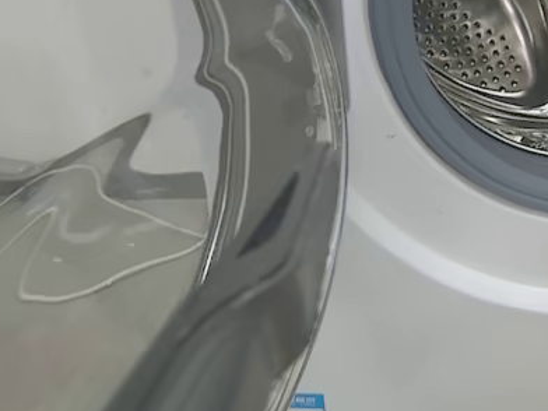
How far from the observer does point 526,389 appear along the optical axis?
1.930 ft

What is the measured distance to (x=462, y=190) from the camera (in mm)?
521

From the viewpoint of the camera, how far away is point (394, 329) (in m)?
0.585

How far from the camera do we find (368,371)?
617 millimetres

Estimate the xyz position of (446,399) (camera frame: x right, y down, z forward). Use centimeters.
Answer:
(14.9, 17.2, 61.5)

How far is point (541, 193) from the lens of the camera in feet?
1.665

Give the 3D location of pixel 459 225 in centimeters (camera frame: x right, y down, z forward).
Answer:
(14.1, 1.8, 53.6)

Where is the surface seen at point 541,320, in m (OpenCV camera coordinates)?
(0.213, 0.098, 0.546)

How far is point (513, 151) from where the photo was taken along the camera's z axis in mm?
517

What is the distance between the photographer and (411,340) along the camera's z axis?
587mm

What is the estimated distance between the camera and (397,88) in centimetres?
49.0

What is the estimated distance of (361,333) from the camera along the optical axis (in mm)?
595

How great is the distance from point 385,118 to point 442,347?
0.684ft
